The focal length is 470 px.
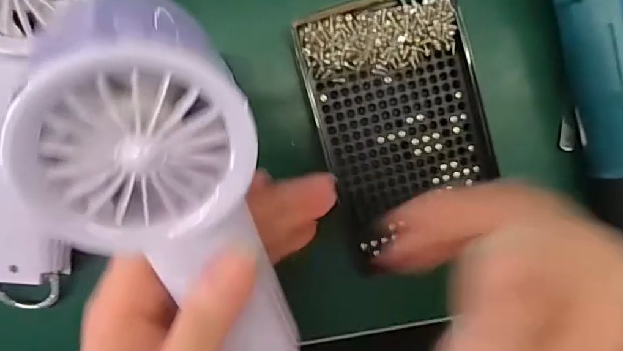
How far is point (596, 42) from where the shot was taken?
236 millimetres

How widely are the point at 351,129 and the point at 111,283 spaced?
0.444 ft

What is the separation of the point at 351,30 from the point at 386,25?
1.8 centimetres

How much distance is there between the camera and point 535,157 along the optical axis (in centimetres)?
27.8

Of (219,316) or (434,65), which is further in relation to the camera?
(434,65)

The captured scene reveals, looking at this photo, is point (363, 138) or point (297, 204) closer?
point (297, 204)

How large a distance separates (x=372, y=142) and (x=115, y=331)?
148 millimetres

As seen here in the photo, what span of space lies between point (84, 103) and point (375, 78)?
161 millimetres

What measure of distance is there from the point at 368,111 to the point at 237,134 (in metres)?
0.124

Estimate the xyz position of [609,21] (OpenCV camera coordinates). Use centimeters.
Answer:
(14.8, -7.6, 23.1)

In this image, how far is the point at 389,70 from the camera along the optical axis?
0.248 metres

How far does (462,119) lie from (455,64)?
30mm

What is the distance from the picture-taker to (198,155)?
0.467 ft

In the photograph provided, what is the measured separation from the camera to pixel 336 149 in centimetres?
25.1

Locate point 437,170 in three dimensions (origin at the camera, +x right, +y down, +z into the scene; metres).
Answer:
(0.069, -0.003, 0.256)

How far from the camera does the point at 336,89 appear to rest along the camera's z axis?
24.8cm

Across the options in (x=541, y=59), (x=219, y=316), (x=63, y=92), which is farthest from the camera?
(x=541, y=59)

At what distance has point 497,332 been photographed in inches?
5.54

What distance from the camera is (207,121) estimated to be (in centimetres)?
13.1

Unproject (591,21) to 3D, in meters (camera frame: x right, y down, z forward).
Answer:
(0.141, -0.077, 0.234)

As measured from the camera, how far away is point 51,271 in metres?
0.240

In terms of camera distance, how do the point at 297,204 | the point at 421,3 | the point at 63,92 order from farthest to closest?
the point at 421,3 > the point at 297,204 > the point at 63,92

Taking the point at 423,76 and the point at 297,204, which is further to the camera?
the point at 423,76
